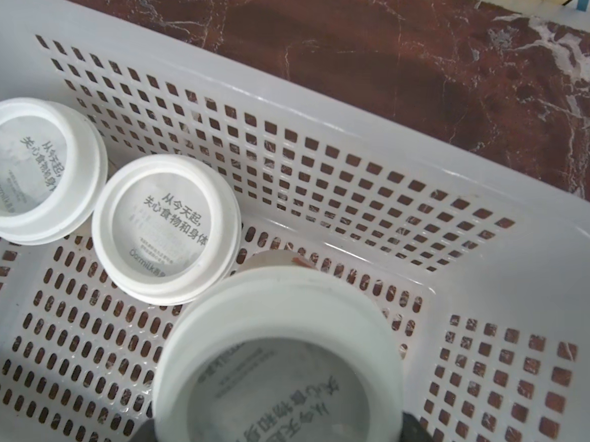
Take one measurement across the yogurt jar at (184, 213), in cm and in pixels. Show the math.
Actual size: about 6.9 cm
Edge pixels: (106, 271), (227, 182)
Size in pixels = sqrt((227 - 106)^2 + (271 - 182)^2) = 150 px
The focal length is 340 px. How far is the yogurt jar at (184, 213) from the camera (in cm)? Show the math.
Distance = focal length * actual size / size in pixels = 340 * 6.9 / 150 = 15.6 cm
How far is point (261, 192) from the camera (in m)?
0.223
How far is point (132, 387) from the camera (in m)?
0.229
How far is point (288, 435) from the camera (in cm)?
8.7
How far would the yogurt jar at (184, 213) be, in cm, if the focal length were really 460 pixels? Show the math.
Distance = focal length * actual size / size in pixels = 460 * 6.9 / 150 = 21.2 cm
